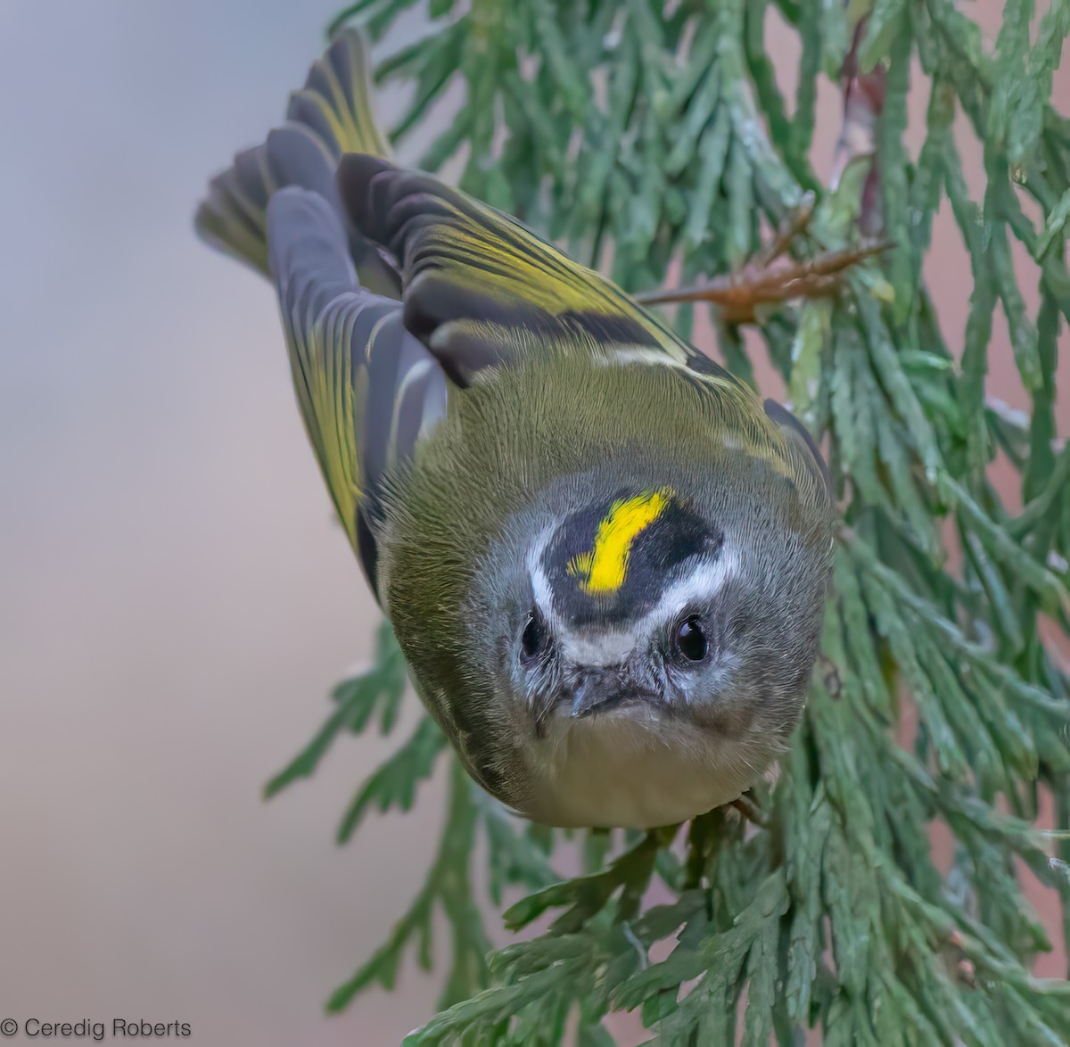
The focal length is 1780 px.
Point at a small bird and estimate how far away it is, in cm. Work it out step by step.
Position in the image: (533, 479)
Edges: (287, 115), (747, 784)
Span in the image = √((747 - 287)² + (784 - 115)²) = 812 px
Physical span ≈ 7.0 cm
Distance = focal length × physical span / span in the image = 1780 × 7.0 / 812 = 15.3 cm
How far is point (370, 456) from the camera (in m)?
0.162
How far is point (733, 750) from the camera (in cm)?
14.3
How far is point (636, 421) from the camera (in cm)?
15.4
